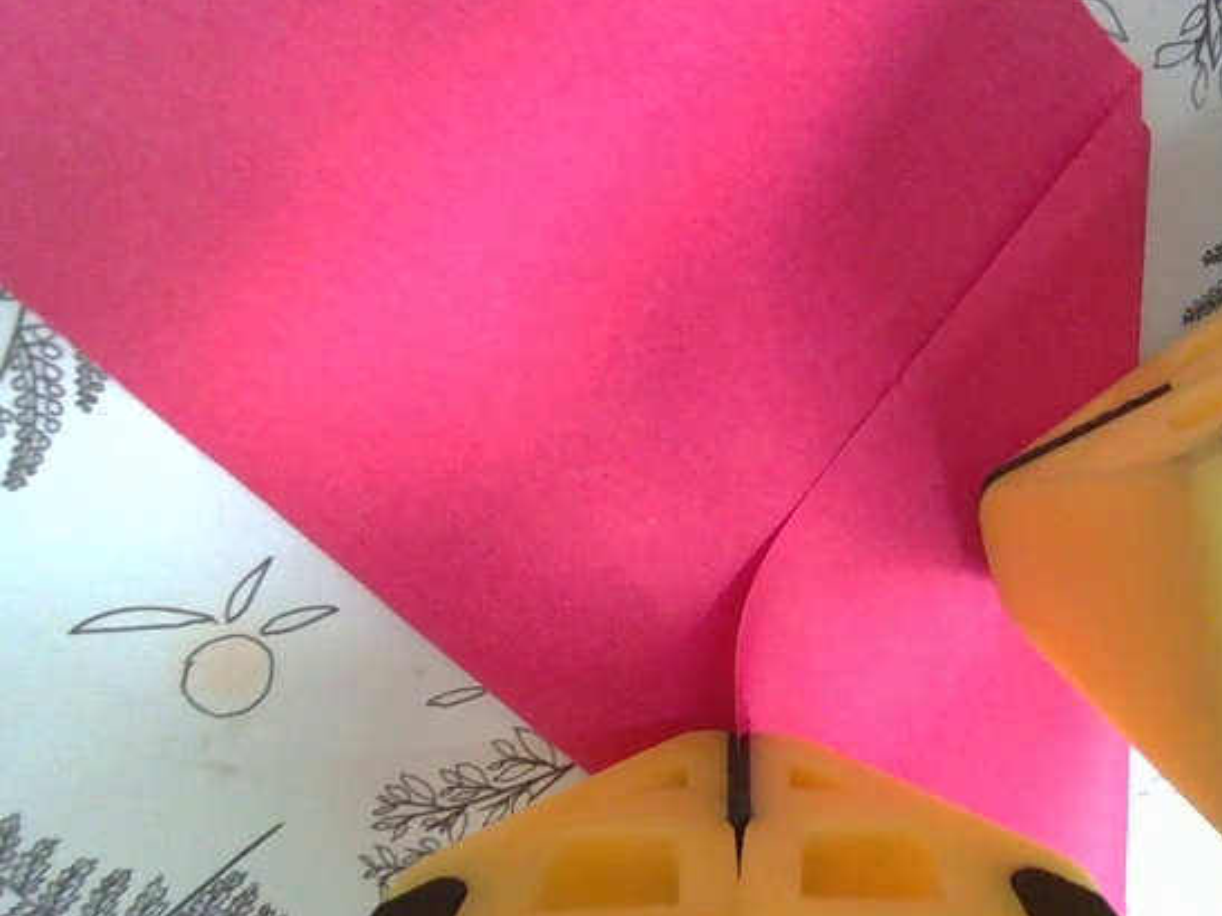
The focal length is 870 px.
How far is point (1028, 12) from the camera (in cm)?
9.2
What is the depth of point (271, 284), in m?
0.08
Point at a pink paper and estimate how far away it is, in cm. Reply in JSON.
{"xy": [532, 242], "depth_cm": 8.4}
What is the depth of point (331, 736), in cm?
8.6
